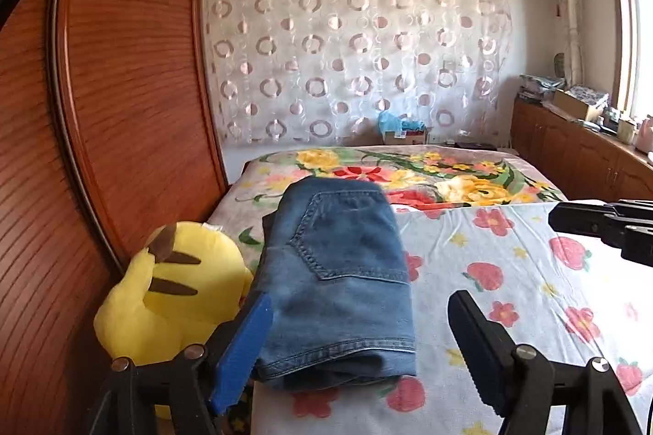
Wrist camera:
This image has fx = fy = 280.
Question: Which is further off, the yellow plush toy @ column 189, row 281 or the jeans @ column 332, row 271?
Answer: the yellow plush toy

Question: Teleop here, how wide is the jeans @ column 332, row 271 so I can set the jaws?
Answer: approximately 0.143 m

